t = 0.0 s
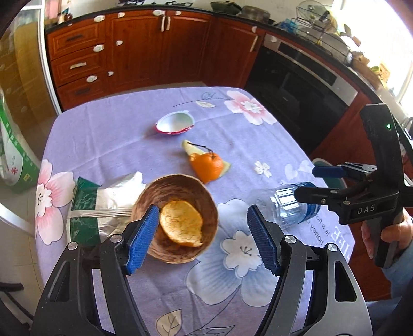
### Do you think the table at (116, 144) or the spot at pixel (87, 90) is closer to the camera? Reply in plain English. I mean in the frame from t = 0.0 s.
Comparing the table at (116, 144) and the spot at pixel (87, 90), the smaller distance from the camera belongs to the table at (116, 144).

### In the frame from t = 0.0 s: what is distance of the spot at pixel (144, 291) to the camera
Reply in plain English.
The depth of the spot at pixel (144, 291) is 13.6 centimeters.

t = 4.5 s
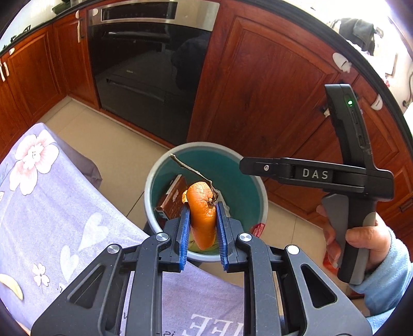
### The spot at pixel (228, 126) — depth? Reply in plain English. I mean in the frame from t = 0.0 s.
Looking through the camera, the spot at pixel (228, 126) is about 33.6 centimeters away.

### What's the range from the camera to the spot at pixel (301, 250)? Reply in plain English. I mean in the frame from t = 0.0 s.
Seen from the camera, the spot at pixel (301, 250) lies at a depth of 6.0 centimeters.

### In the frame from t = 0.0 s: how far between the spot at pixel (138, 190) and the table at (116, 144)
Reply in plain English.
The straight-line distance between the spot at pixel (138, 190) and the table at (116, 144) is 11.0 centimeters.

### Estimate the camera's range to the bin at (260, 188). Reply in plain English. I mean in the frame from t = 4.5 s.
The depth of the bin at (260, 188) is 30.5 centimeters.

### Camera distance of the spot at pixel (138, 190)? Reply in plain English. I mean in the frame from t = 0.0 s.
The range from the camera to the spot at pixel (138, 190) is 19.7 centimeters.

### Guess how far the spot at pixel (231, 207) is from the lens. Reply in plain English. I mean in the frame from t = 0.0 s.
The spot at pixel (231, 207) is at a depth of 22.5 centimeters.

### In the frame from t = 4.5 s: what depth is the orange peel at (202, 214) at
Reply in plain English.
The camera depth at the orange peel at (202, 214) is 10.3 centimeters.

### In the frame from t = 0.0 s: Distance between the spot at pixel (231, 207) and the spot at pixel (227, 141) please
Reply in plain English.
As the crow flies, the spot at pixel (231, 207) to the spot at pixel (227, 141) is 13.5 centimeters.

